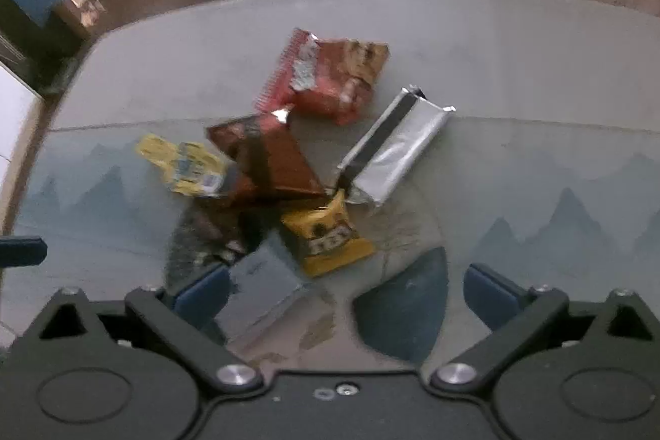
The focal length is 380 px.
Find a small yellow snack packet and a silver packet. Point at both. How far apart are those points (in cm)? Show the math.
Small yellow snack packet: at (326, 240), depth ~ 28.4 cm
Silver packet: at (374, 167), depth ~ 30.2 cm
Difference across the image ~ 6.8 cm
Depth difference = 30.2 - 28.4 = 1.8 cm
Total distance = sqrt(difference across the image**2 + depth difference**2) = sqrt(6.8**2 + 1.8**2) = 7.0 cm
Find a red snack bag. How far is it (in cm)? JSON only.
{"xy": [326, 78], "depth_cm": 33.1}
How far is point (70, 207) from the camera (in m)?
0.36
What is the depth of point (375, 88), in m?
0.35
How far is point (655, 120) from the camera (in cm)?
29.3
